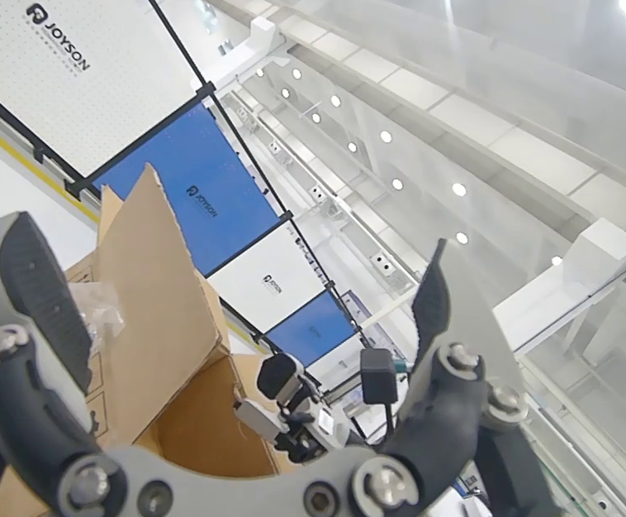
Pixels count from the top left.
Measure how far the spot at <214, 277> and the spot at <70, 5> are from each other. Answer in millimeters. 2504 mm
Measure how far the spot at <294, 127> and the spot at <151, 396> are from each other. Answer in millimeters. 8881 mm
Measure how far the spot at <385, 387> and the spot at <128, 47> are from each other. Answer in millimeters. 2346 mm
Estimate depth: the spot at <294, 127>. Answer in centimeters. 863.4 cm
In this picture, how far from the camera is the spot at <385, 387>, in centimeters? 39.3 cm
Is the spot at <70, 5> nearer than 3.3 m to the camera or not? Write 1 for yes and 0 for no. 1
